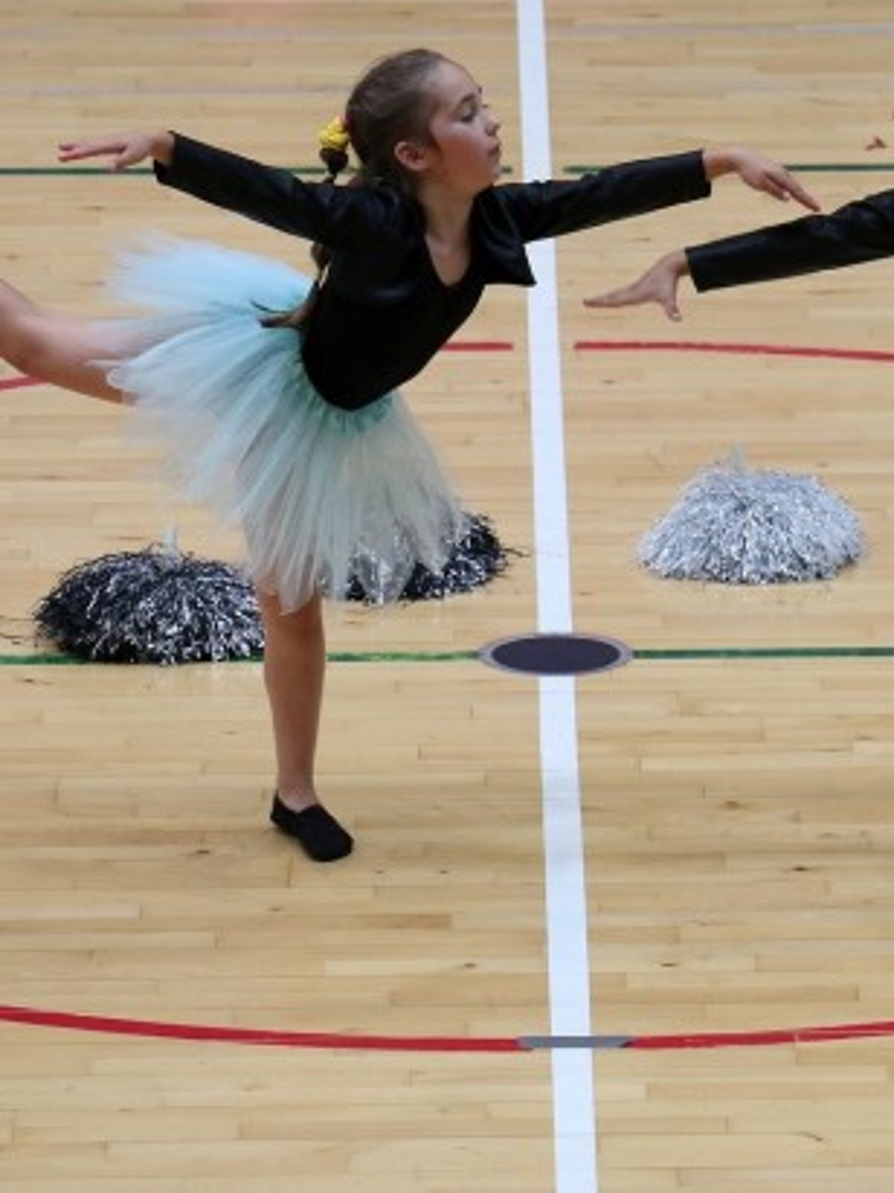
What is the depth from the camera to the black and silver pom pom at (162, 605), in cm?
1271.9
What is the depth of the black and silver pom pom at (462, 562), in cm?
1328.9
